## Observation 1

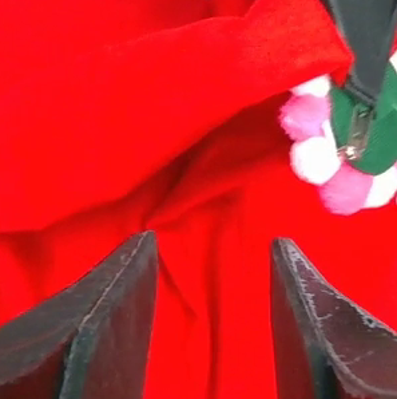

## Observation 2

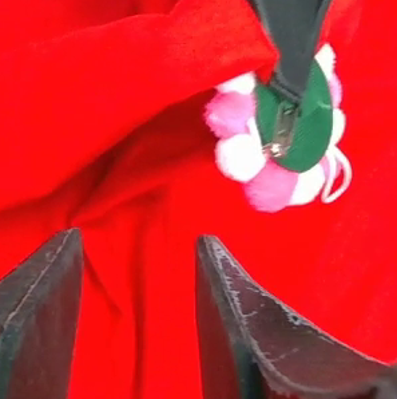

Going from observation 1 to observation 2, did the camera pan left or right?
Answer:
right
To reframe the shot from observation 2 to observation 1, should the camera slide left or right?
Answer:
left
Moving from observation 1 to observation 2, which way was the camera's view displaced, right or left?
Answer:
right
